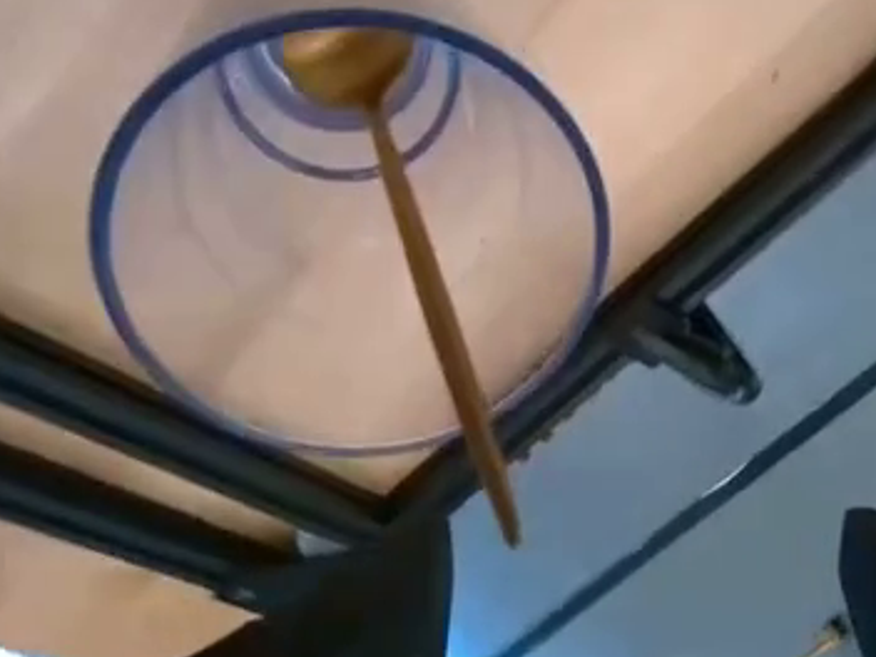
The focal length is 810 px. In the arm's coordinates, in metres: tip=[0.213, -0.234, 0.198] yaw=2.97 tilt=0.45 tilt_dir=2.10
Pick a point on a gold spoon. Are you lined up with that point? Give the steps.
Gold spoon: pixel (344, 63)
Spot straight below the gripper: (416, 105)
Offset right in the image ≈ -0.019 m
Offset up in the image ≈ 0.015 m
Image right, in the arm's axes = (cos(yaw), sin(yaw)) = (cos(2.97), sin(2.97)) = (-0.985, 0.171)
Image up, in the arm's axes = (-sin(yaw), cos(yaw)) = (-0.171, -0.985)
Move = offset right · image right + offset up · image up = -0.019 · (-0.985, 0.171) + 0.015 · (-0.171, -0.985) = (0.016, -0.018) m
Goal = tip + move = (0.213, -0.234) + (0.016, -0.018) = (0.229, -0.252) m
Length of the move = √(0.016² + (-0.018)²) = 0.024 m
Lined up (within 0.02 m)? 0.024 ≥ 0.02, so no
